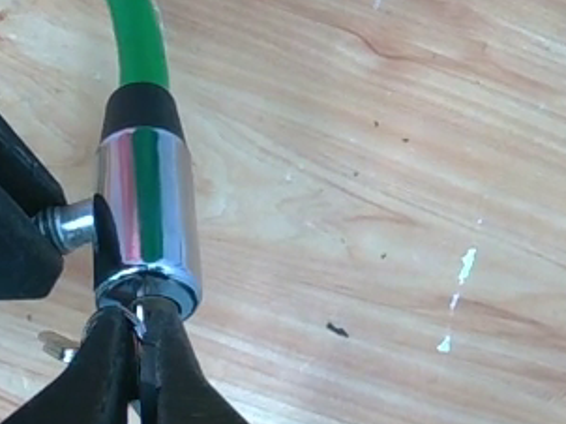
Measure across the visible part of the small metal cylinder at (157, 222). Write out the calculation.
True size ≈ 2.0 cm
Endpoints: (96, 222), (195, 222)
Size in pixels = 195 − 96 = 99 px
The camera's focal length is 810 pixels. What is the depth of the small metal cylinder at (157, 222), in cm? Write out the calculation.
Depth = focal length × true size / size in pixels = 810 × 2.0 / 99 = 16.4 cm
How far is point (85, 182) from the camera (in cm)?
31.5
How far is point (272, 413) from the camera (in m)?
0.31
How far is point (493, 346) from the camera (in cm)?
31.2
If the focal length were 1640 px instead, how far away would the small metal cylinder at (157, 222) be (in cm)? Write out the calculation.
Depth = focal length × true size / size in pixels = 1640 × 2.0 / 99 = 33.1 cm
